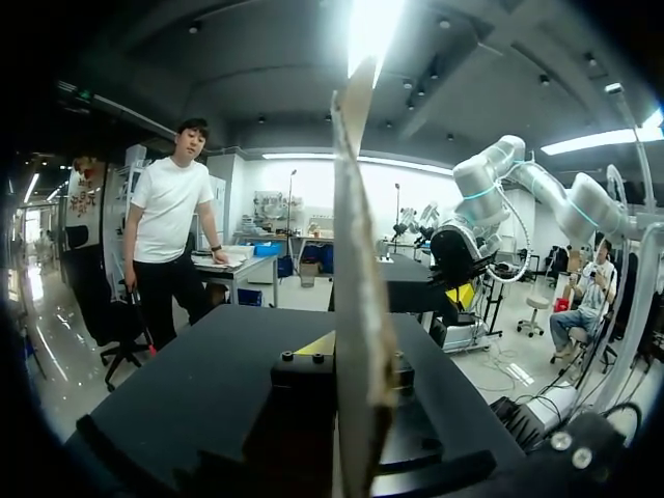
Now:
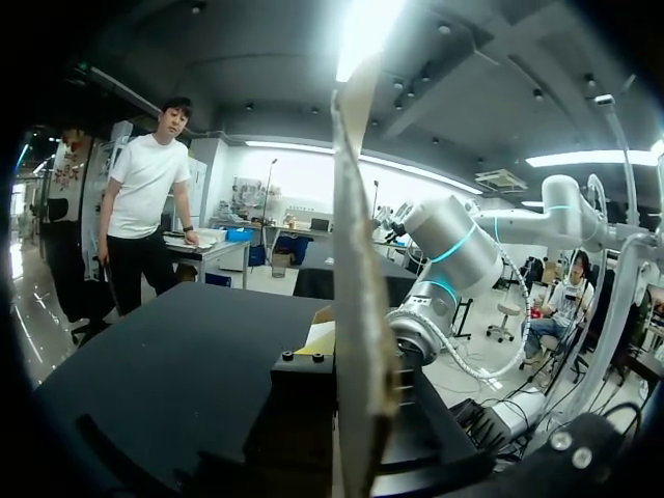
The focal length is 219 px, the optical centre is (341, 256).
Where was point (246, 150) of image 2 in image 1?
[264, 163]
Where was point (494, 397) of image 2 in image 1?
[528, 394]
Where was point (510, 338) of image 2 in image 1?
[540, 332]
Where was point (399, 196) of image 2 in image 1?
[421, 197]
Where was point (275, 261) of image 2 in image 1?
[303, 271]
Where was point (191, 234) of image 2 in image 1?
[220, 254]
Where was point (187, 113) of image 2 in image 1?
[204, 134]
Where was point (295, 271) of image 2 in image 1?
[324, 279]
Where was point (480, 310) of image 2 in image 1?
[510, 306]
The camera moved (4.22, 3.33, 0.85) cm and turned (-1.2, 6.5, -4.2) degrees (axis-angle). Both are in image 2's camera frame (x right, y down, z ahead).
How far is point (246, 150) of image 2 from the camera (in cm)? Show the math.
Match in image 1: (264, 163)
Lens distortion: too large to triangulate
Depth ≈ 421.6 cm
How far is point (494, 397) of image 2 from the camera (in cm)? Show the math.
Match in image 1: (528, 394)
Lens distortion: too large to triangulate
Depth ≈ 103.9 cm
